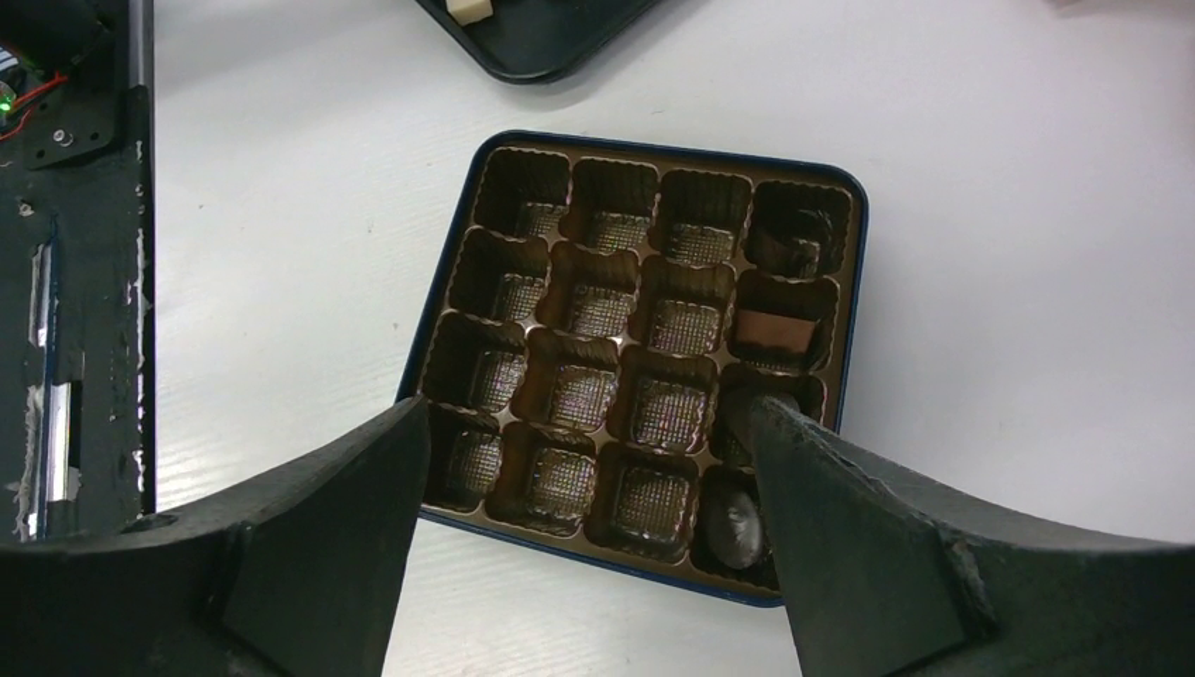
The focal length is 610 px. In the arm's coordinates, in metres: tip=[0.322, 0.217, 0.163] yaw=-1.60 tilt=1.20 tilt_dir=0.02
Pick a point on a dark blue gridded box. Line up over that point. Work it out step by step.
Dark blue gridded box: at (661, 226)
Spot straight below the gripper: (629, 465)
Gap right in the image ≈ 0.019 m
Gap up in the image ≈ 0.116 m
Image right, in the arm's axes = (cos(yaw), sin(yaw)) = (cos(-1.60), sin(-1.60)) = (-0.029, -1.000)
Image up, in the arm's axes = (-sin(yaw), cos(yaw)) = (1.000, -0.029)
Move = gap right × image right + gap up × image up = 0.019 × (-0.029, -1.000) + 0.116 × (1.000, -0.029) = (0.115, -0.022) m
Target = tip + move = (0.322, 0.217) + (0.115, -0.022) = (0.437, 0.195) m
Length of the move = √(0.115² + (-0.022)²) = 0.117 m
Lined up already (within 0.02 m)? 0.117 ≥ 0.02, so no
